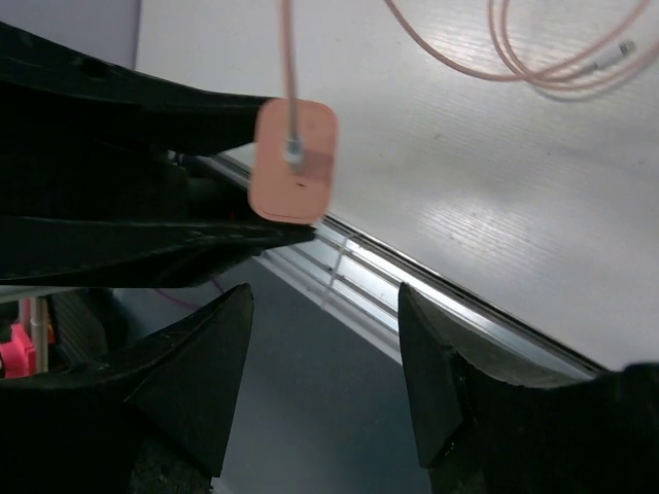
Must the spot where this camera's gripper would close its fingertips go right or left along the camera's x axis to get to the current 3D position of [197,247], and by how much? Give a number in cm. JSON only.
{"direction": "left", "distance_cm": 4.8}

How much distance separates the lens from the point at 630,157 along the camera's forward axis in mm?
265

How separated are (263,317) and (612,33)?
1.461 feet

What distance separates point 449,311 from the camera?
0.36 meters

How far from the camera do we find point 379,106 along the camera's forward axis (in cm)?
38.3

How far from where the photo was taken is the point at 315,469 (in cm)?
49.5

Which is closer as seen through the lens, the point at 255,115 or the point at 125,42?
the point at 255,115

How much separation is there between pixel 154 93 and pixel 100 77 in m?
0.02

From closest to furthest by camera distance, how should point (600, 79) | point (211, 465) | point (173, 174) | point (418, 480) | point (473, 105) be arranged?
1. point (211, 465)
2. point (173, 174)
3. point (600, 79)
4. point (473, 105)
5. point (418, 480)

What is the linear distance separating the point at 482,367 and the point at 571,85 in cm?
28.3

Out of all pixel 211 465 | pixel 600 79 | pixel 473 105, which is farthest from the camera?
pixel 473 105

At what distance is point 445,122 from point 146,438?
33.1 centimetres

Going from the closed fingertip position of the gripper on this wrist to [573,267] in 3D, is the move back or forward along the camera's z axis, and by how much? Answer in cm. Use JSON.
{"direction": "forward", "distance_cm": 14.6}

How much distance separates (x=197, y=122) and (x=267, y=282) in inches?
14.37

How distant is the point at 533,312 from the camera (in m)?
0.32

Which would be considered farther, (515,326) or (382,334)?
(382,334)

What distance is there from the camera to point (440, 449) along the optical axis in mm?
84

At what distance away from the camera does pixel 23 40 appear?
0.13 meters

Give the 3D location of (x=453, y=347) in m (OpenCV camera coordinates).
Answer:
(0.025, 0.022, 0.088)

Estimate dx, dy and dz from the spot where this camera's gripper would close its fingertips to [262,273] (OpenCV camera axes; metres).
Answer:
(-0.091, 0.017, 0.366)

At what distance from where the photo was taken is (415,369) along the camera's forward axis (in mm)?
112

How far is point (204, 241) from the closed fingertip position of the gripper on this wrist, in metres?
0.05

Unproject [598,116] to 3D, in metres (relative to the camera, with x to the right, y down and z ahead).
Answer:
(0.179, -0.088, 0.274)

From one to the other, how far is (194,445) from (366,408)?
0.37 m

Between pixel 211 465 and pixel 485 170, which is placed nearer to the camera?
pixel 211 465

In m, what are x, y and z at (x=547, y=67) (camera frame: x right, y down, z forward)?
(0.152, -0.129, 0.290)

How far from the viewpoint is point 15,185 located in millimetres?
141
